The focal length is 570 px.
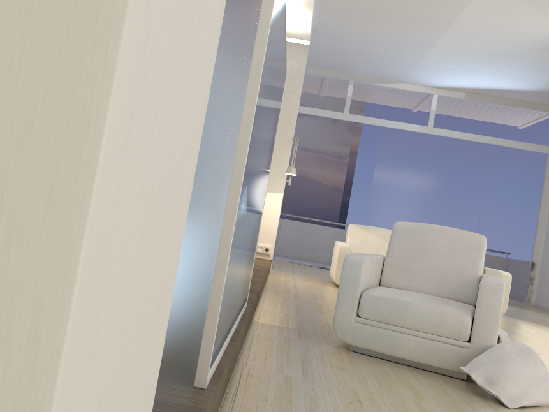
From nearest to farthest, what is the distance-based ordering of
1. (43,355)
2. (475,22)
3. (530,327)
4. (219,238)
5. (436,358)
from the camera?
(43,355) → (219,238) → (436,358) → (530,327) → (475,22)

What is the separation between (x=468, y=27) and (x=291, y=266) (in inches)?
179

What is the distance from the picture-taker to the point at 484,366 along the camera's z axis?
2959 mm

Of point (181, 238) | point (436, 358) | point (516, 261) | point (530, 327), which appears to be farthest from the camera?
point (516, 261)

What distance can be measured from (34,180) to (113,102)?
0.24 ft

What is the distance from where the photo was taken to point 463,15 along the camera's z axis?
697cm

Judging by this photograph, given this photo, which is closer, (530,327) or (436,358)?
(436,358)

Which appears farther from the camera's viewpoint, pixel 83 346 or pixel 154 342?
pixel 154 342

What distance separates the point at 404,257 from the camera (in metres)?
3.90

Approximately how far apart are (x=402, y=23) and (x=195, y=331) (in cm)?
677

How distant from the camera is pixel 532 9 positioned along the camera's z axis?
21.4ft

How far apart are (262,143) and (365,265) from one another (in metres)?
1.45

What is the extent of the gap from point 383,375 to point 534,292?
27.1 ft

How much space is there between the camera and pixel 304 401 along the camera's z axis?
2279 mm

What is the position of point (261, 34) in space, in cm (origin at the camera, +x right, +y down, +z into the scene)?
(-4, -52, 170)

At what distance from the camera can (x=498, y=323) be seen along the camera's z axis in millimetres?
3129

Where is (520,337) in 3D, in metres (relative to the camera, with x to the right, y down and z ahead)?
(2.38, 1.27, 5.56)

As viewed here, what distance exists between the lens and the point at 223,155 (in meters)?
1.70

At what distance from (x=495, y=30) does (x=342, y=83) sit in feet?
12.4

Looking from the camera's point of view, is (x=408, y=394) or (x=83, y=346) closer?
(x=83, y=346)

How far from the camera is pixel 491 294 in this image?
10.4 feet

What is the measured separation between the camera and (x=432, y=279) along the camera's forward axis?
3.79m

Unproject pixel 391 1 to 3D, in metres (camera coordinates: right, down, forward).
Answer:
(1.43, -2.50, 6.90)
